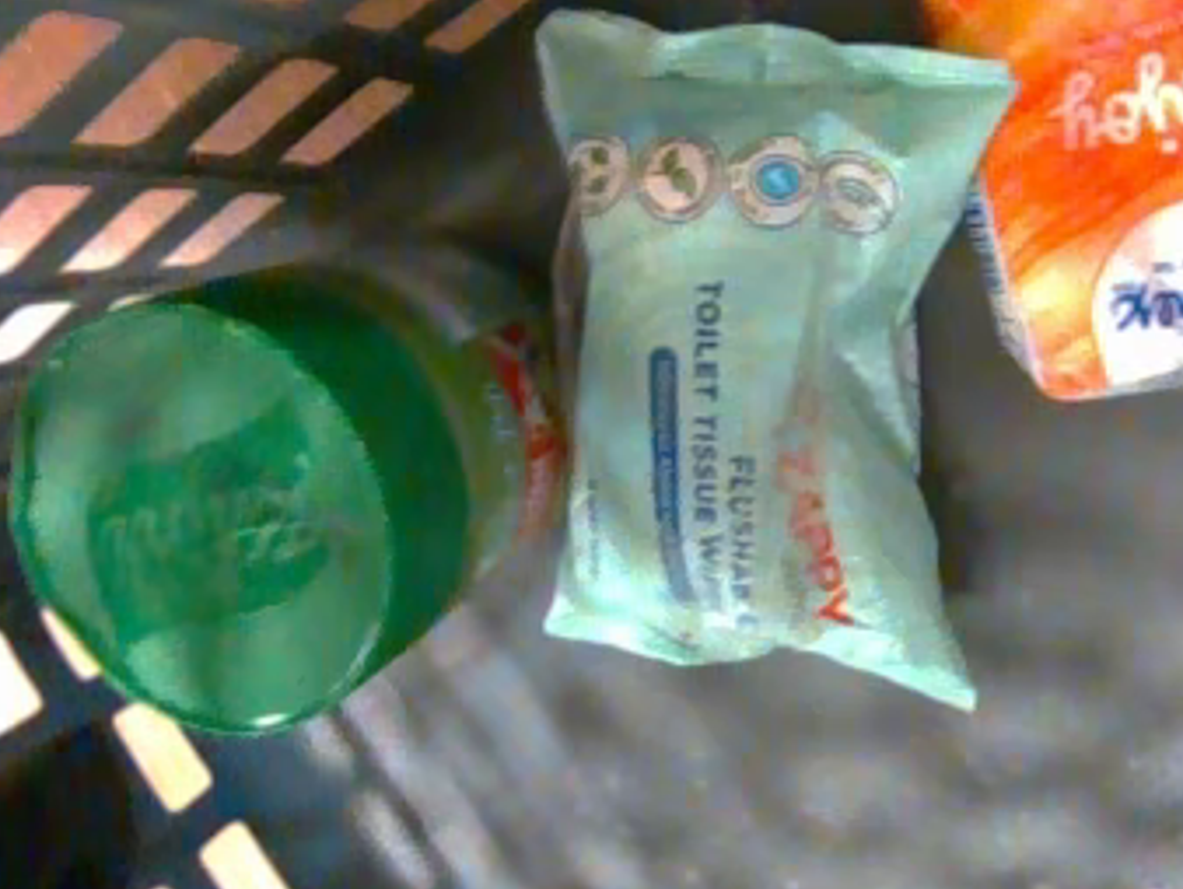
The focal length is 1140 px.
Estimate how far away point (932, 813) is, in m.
0.237
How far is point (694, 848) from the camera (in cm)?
25.6
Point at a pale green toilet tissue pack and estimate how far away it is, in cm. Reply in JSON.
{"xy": [775, 148], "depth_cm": 18.0}
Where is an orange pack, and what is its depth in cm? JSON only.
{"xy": [1181, 239], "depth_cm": 18.2}
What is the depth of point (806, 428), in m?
0.199
